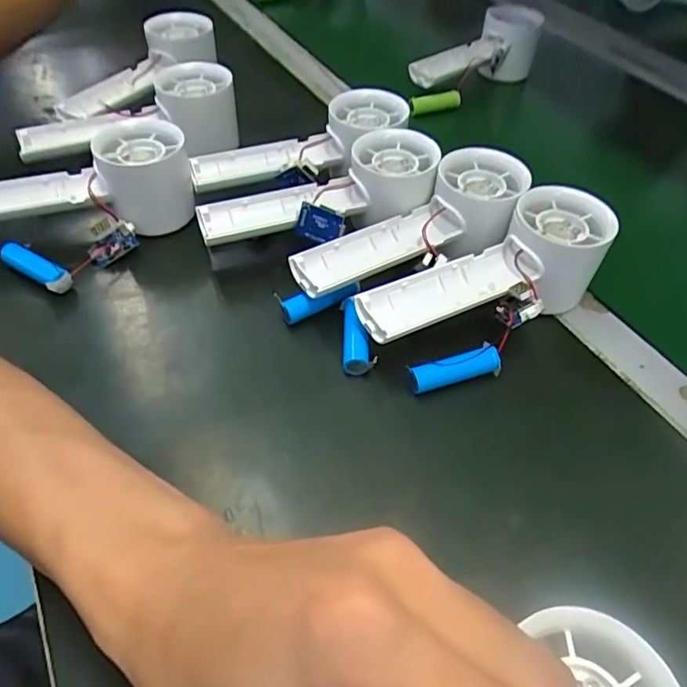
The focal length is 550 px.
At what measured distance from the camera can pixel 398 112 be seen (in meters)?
0.405

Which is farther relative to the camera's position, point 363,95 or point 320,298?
point 363,95

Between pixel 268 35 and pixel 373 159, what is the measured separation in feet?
1.057

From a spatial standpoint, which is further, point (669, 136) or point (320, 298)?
point (669, 136)

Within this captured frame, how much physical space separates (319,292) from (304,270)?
19 millimetres

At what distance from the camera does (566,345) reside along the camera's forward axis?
32.9cm

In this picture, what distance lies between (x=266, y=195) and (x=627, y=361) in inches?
9.69

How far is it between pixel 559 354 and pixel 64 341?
28.4 centimetres

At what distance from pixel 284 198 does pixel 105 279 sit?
0.127 meters

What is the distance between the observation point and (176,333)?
327 mm

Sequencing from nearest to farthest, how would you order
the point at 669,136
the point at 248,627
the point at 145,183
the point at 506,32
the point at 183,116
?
the point at 248,627, the point at 145,183, the point at 183,116, the point at 506,32, the point at 669,136

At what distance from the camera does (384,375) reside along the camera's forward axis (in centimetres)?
30.2

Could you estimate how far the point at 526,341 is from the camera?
0.328 m

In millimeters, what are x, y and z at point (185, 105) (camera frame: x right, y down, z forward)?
(-121, -182, 425)

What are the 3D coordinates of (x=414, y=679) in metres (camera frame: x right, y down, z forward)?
(0.015, 0.069, 0.112)

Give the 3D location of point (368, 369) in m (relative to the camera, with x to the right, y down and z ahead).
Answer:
(0.014, 0.014, 0.301)

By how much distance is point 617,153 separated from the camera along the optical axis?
58.36 inches

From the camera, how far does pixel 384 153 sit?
370 mm

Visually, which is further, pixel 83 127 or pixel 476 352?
pixel 83 127

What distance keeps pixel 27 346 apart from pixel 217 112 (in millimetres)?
252

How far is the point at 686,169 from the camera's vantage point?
4.886 ft

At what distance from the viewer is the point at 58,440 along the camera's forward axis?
0.682ft

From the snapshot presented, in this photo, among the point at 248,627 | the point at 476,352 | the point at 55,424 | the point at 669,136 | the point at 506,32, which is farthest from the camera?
the point at 669,136
